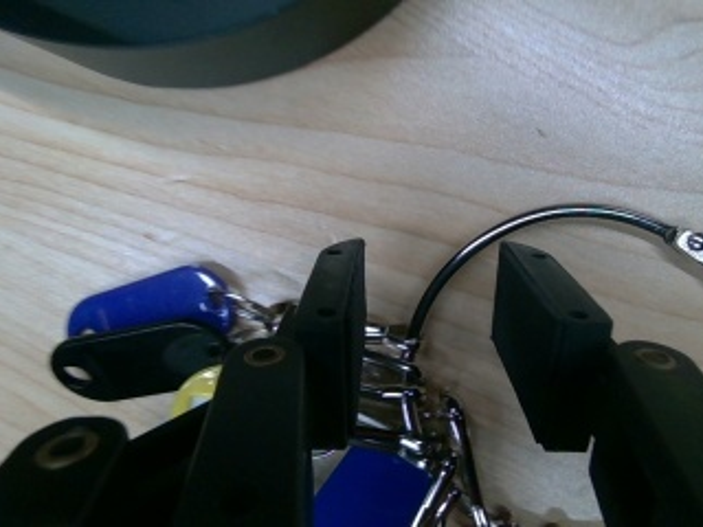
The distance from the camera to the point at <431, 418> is 11.5 centimeters.
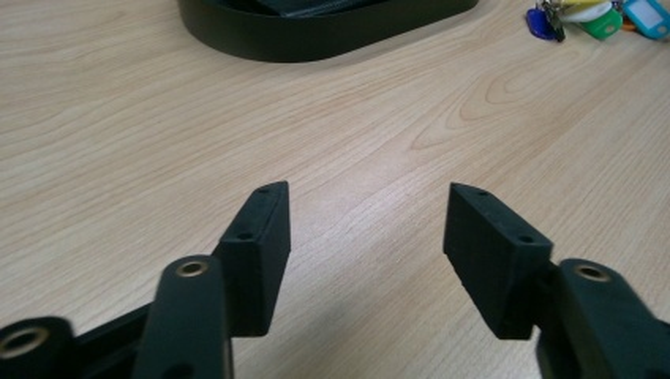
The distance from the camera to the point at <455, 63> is 25.3 centimeters.
